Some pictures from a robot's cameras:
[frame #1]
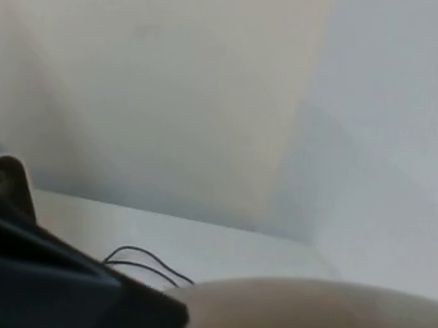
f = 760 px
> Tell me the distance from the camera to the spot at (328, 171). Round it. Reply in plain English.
Estimated at 1.15 meters.
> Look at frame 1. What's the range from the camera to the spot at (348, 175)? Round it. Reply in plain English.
Roughly 1.09 meters from the viewpoint.
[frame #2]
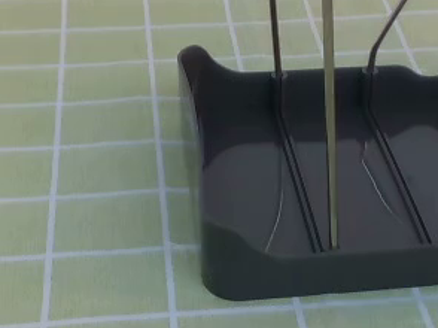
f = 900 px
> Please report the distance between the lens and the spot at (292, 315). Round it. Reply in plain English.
The depth is 0.36 meters.
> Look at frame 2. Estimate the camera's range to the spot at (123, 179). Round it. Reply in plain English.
The depth is 0.45 meters.
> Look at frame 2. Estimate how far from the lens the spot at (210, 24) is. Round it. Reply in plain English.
About 0.59 meters.
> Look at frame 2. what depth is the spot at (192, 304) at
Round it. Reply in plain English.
0.37 meters.
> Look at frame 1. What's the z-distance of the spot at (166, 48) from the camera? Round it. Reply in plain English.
It's 1.14 meters away.
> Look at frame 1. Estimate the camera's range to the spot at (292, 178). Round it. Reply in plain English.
Maybe 1.25 meters.
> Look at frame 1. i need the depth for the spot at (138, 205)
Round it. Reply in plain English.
The spot at (138, 205) sits about 1.24 meters away.
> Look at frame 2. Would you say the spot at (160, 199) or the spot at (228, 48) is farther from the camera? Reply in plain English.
That would be the spot at (228, 48).
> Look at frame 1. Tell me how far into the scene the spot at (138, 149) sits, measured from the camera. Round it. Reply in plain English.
Approximately 1.20 meters.
